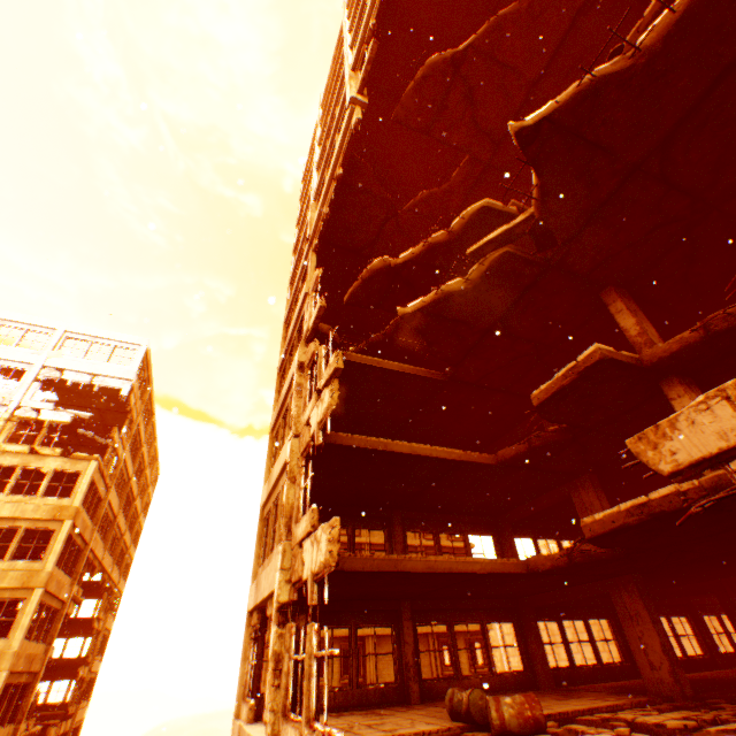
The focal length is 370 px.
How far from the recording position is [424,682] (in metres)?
11.5

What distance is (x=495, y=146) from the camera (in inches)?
497

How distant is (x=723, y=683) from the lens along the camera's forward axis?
10.7 meters

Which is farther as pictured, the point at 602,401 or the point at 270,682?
the point at 602,401

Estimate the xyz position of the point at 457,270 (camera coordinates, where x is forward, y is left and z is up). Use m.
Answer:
(12.53, -3.03, 3.31)

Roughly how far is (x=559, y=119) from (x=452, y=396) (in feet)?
29.6

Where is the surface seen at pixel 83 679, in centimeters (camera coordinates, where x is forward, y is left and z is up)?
(2912, 2253, -2462)

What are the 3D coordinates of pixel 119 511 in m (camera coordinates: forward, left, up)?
(28.08, 19.00, -10.92)

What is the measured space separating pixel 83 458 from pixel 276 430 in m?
14.7

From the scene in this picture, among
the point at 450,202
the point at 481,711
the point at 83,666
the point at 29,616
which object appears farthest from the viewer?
the point at 83,666

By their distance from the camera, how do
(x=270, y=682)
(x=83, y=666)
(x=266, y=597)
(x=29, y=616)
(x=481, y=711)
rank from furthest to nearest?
(x=83, y=666) > (x=29, y=616) > (x=266, y=597) > (x=481, y=711) > (x=270, y=682)

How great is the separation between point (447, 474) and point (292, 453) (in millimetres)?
5489

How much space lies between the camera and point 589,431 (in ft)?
33.5

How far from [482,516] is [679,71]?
48.7 feet

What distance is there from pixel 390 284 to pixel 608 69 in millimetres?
7621

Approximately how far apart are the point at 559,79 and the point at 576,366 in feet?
30.8

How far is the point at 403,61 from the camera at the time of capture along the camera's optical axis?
42.9ft

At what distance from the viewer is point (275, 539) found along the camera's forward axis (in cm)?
1016

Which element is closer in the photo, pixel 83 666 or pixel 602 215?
pixel 602 215

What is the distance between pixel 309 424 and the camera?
8.66 m

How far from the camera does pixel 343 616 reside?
11.7m

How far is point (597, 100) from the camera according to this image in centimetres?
659

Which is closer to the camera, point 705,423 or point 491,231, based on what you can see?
point 705,423
